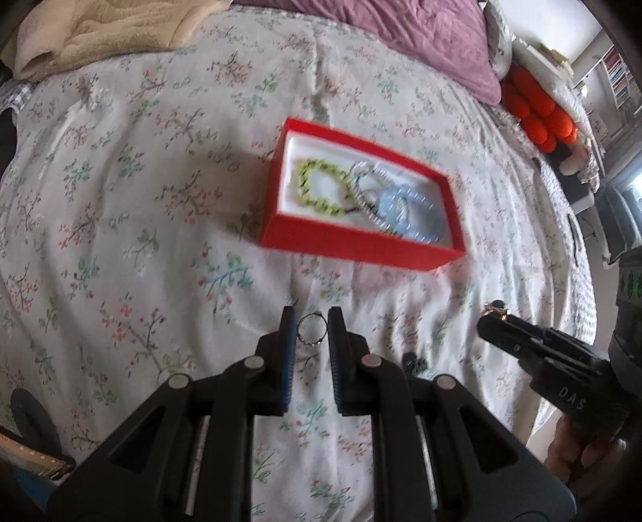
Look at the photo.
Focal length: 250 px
the flowered bed at (120, 201) camera range (cm) = 16.5
depth reading for the point at (383, 118) (cm) = 29.6
